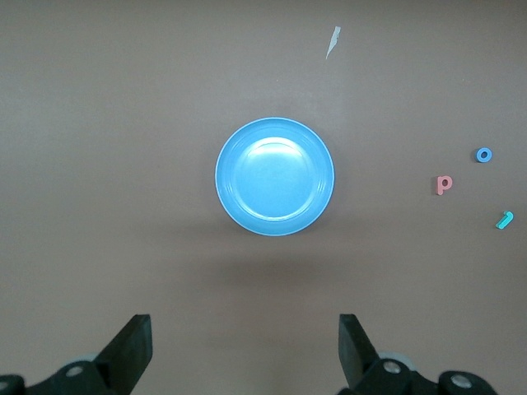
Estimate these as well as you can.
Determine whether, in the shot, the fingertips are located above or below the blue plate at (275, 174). below
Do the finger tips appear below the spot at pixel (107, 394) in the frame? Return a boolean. false
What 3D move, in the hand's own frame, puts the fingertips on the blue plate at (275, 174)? right 26 millimetres; up 73 millimetres; forward 389 millimetres
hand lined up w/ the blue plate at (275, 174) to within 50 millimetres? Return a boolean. false
